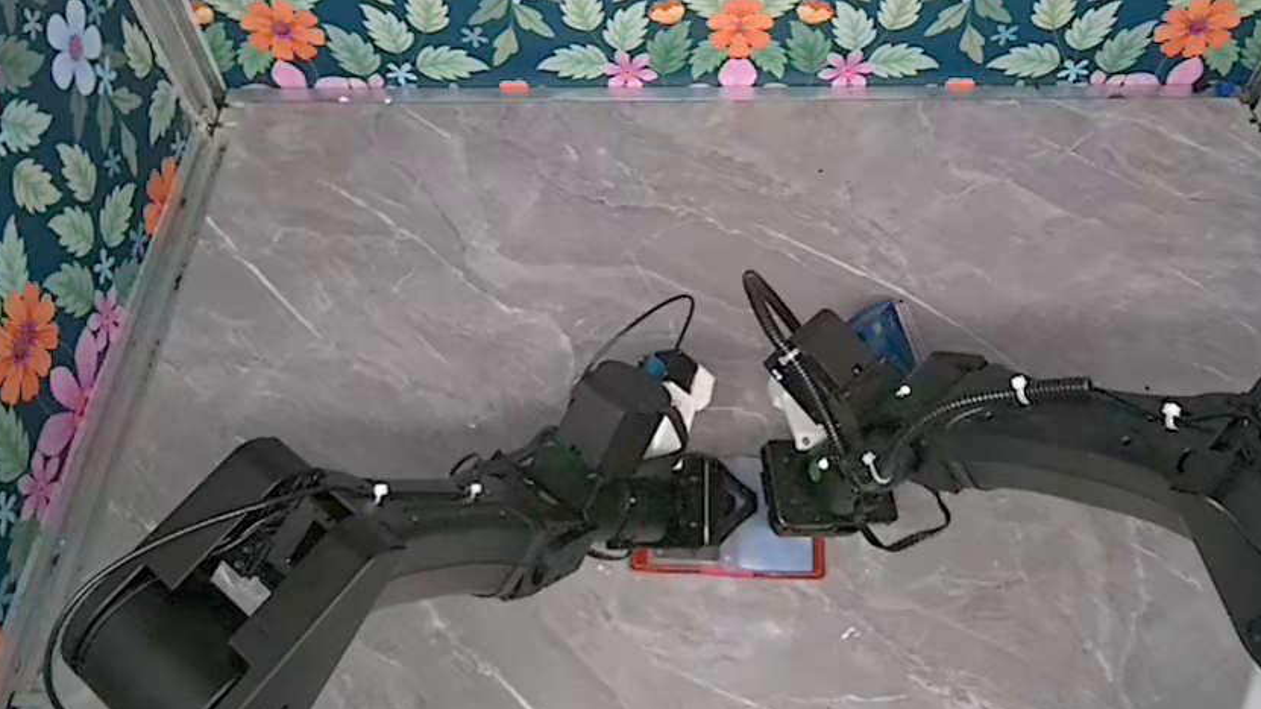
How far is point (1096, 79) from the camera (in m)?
1.263
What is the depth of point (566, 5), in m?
1.177
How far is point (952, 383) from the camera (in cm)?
68.2
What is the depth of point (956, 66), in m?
1.250
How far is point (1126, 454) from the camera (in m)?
0.551
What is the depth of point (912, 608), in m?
0.881
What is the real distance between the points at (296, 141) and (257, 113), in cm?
7.6
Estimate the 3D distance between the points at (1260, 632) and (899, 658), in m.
0.401
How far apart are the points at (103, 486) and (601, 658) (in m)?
0.470
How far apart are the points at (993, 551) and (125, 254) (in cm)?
88.1
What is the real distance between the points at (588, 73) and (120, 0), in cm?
48.2
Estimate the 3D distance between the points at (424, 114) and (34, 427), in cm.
48.0
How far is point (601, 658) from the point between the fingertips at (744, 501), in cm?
16.3
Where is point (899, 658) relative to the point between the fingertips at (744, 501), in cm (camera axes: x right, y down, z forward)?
11.8, 10.9, -4.4
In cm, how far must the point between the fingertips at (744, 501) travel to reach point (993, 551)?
21.0
